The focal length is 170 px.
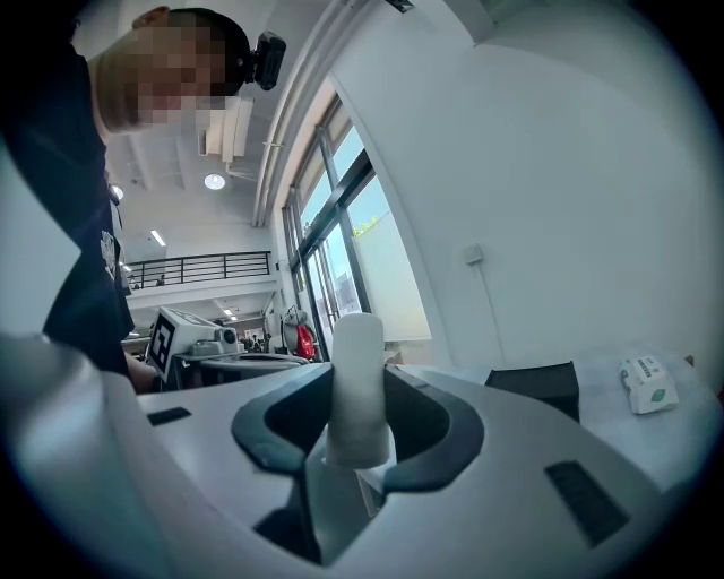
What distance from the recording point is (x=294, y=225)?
3677 mm

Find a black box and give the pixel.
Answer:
(534, 387)

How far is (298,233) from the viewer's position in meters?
3.467

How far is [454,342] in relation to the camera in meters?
0.875

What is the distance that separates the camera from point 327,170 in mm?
2301

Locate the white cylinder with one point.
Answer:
(358, 385)

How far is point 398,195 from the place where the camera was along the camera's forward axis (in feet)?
3.564

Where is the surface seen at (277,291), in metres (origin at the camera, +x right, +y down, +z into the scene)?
(-2.236, 0.198, 4.259)

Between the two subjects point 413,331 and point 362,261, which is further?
point 362,261

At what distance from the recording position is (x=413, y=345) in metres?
1.555

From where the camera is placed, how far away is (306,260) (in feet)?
10.789

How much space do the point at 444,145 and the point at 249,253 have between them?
196.36 inches

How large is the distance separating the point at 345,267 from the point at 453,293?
156.3 centimetres

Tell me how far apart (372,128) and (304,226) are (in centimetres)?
228.1

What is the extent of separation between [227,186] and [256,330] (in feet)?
14.114

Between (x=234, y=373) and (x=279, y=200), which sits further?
(x=279, y=200)

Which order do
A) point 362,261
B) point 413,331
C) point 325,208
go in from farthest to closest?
point 325,208 > point 362,261 > point 413,331

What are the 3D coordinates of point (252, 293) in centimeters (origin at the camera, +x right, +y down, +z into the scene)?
(-292.0, 26.1, 411.3)

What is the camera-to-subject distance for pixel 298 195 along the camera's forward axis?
3.590m
